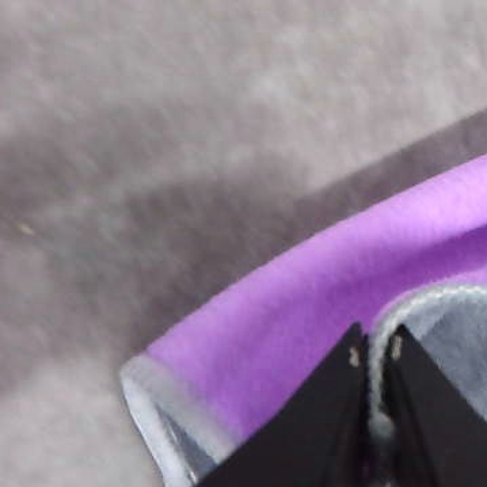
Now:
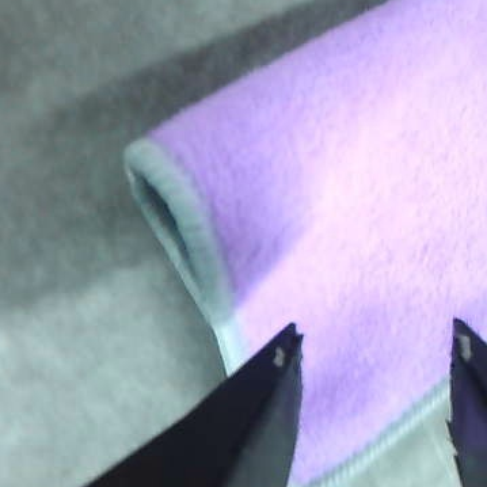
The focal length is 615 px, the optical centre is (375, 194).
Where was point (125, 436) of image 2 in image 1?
out of view
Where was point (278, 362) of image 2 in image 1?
on the gripper
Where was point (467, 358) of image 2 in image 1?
on the gripper
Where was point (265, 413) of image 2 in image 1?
on the gripper
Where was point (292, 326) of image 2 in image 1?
on the gripper
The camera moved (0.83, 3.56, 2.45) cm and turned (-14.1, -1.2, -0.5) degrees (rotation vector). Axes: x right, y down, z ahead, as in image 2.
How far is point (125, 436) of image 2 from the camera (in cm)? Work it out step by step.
Match in image 1: out of view, so can't triangulate
Estimated depth ≈ 15.3 cm
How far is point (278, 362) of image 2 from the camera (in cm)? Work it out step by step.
Match in image 1: it moves with the camera, so can't triangulate
Estimated depth ≈ 10.4 cm
